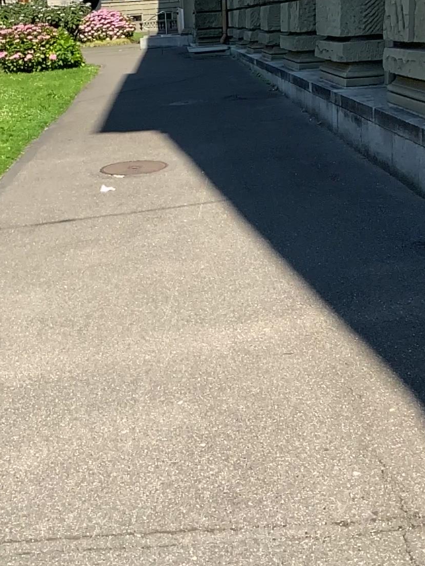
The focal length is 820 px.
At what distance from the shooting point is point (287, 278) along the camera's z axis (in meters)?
4.52

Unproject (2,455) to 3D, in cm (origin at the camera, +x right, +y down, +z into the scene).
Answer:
(-74, 61, 292)

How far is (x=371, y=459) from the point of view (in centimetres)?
277

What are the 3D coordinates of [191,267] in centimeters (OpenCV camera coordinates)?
(-12, -9, 473)

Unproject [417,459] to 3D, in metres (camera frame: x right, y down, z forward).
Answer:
(0.65, 0.56, 2.74)

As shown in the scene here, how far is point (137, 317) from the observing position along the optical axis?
4105 millimetres

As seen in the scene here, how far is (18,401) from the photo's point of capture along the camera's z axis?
3.30m

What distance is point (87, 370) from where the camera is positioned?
11.7 ft

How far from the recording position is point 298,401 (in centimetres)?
319

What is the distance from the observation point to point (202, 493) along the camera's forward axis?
264 centimetres

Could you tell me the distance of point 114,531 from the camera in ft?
8.12

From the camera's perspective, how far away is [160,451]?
9.51 ft
